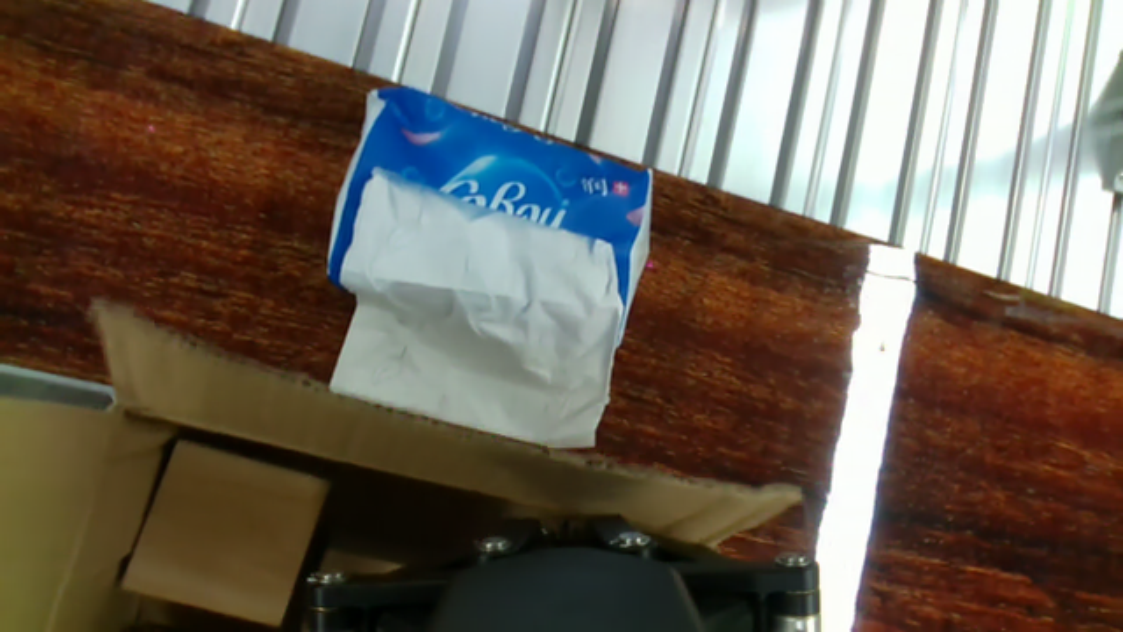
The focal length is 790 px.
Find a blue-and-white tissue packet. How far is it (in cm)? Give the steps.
Position in the image: (493, 227)
Edges: (333, 229), (628, 309)
Apparent size = sqrt((628 - 333)^2 + (309 - 229)^2) = 306 px
Real size: about 14.0 cm
Depth = focal length * real size / apparent size = 790 * 14.0 / 306 = 36.1 cm
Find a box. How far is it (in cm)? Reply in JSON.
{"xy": [83, 448], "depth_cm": 23.9}
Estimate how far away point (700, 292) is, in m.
0.449
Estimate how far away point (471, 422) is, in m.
0.410
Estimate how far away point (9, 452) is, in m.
0.215
